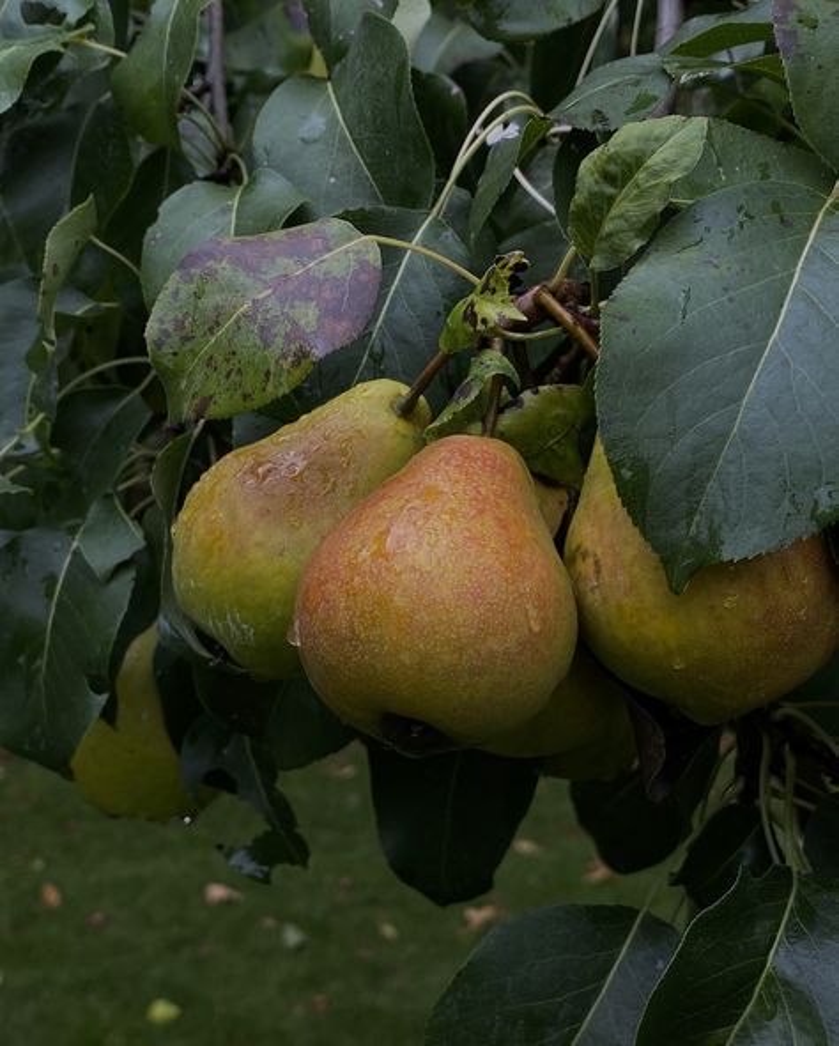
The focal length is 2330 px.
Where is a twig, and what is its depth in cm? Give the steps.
Pixel: (567, 323)
Opposite edges: (538, 289), (599, 356)
Apparent span = √((599 − 538)² + (356 − 289)²) = 91 px
Actual span ≈ 2.4 cm
Depth = focal length × actual span / apparent span = 2330 × 2.4 / 91 = 61.5 cm
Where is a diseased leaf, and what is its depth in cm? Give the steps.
Pixel: (259, 315)
Opposite edges: (160, 376), (374, 245)
Apparent span = √((374 − 160)² + (376 − 245)²) = 251 px
Actual span ≈ 6.7 cm
Depth = focal length × actual span / apparent span = 2330 × 6.7 / 251 = 62.2 cm
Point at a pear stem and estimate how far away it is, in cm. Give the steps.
Pixel: (494, 395)
Opposite edges: (489, 436), (500, 338)
Apparent span = √((500 − 489)² + (436 − 338)²) = 99 px
Actual span ≈ 2.6 cm
Depth = focal length × actual span / apparent span = 2330 × 2.6 / 99 = 61.2 cm
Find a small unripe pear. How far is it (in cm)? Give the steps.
Pixel: (441, 599)
Opposite edges: (384, 737), (501, 443)
Apparent span = √((501 − 384)² + (737 − 443)²) = 316 px
Actual span ≈ 7.7 cm
Depth = focal length × actual span / apparent span = 2330 × 7.7 / 316 = 56.8 cm
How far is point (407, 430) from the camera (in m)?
0.633
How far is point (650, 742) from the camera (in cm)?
62.3
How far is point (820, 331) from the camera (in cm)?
57.9
